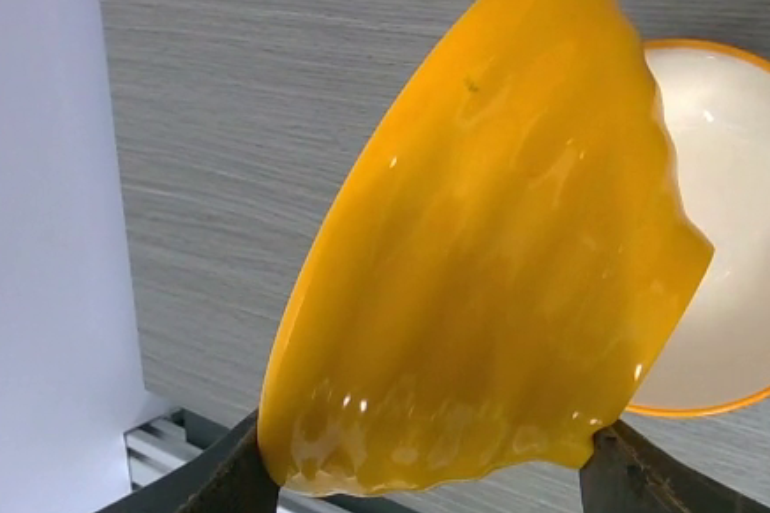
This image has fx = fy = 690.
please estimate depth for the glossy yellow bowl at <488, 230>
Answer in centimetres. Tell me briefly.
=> The distance between the lens and the glossy yellow bowl at <488, 230> is 11.9 centimetres.
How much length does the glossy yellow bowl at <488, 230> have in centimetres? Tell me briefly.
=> The actual length of the glossy yellow bowl at <488, 230> is close to 9.8 centimetres.
